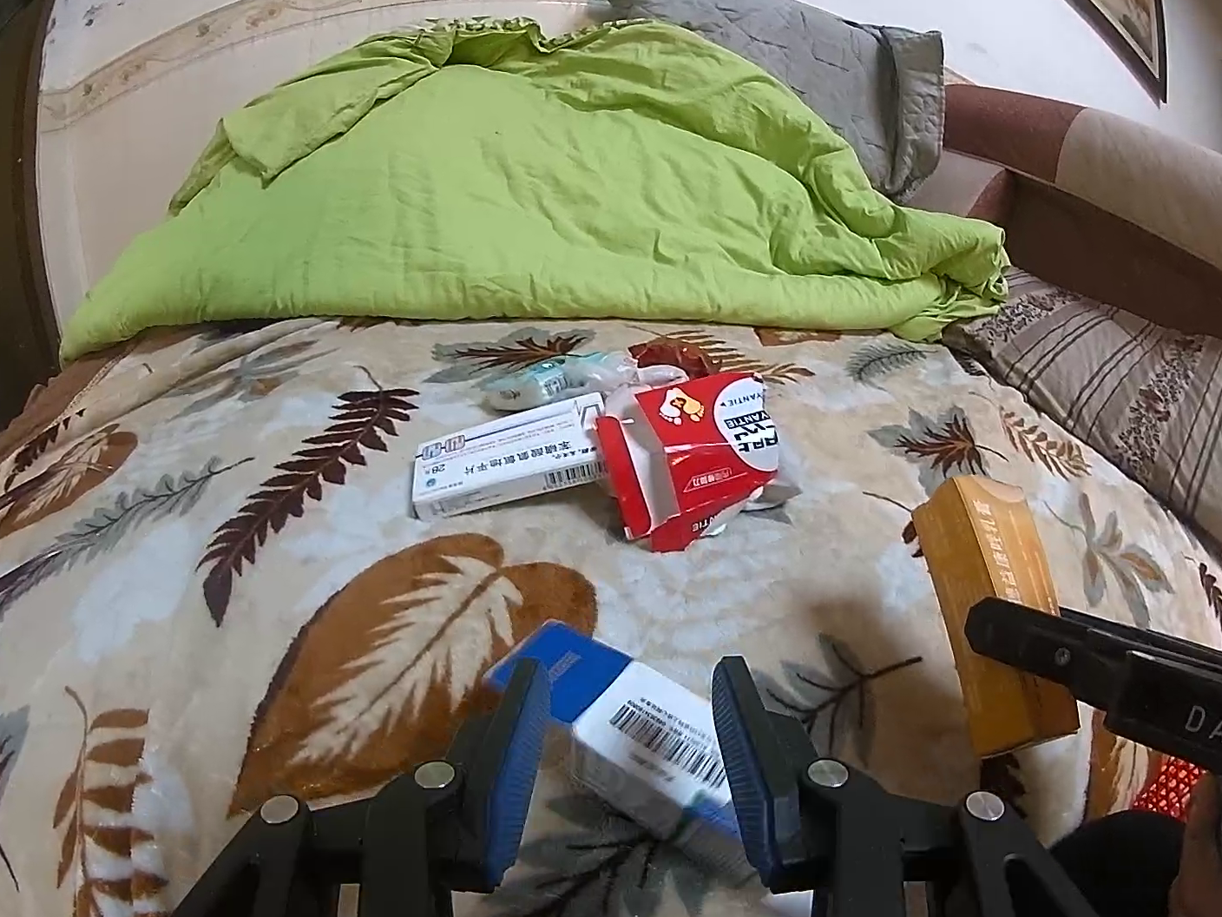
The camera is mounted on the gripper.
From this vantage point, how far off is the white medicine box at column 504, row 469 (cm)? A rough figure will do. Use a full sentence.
The depth of the white medicine box at column 504, row 469 is 27 centimeters.
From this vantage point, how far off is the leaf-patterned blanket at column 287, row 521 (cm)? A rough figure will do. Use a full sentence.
The depth of the leaf-patterned blanket at column 287, row 521 is 24 centimeters.
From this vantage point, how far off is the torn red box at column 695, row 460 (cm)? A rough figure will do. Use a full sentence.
The depth of the torn red box at column 695, row 460 is 25 centimeters.
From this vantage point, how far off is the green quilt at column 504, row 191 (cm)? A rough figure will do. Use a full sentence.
The depth of the green quilt at column 504, row 191 is 50 centimeters.
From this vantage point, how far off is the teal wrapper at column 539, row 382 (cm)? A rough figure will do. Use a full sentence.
The depth of the teal wrapper at column 539, row 382 is 32 centimeters.
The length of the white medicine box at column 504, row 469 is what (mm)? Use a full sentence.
The longest side of the white medicine box at column 504, row 469 is approximately 100 millimeters.
